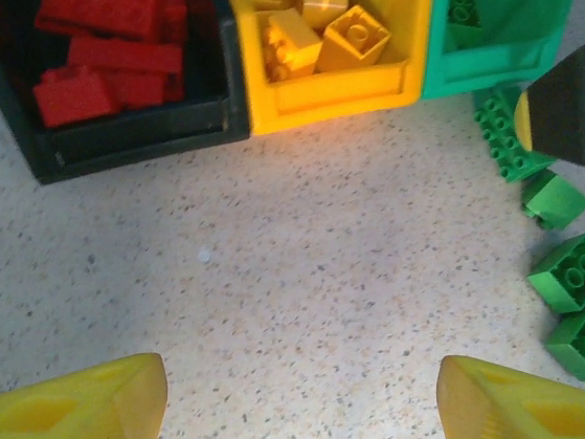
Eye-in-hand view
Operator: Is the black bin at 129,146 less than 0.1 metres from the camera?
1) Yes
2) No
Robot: 2) No
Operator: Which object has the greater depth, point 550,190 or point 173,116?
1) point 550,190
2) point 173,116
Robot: 1) point 550,190
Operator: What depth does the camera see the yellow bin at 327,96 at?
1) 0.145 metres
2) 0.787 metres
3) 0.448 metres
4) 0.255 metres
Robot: 4) 0.255 metres
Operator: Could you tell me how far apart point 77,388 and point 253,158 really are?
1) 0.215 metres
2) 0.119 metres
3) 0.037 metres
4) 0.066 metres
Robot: 1) 0.215 metres
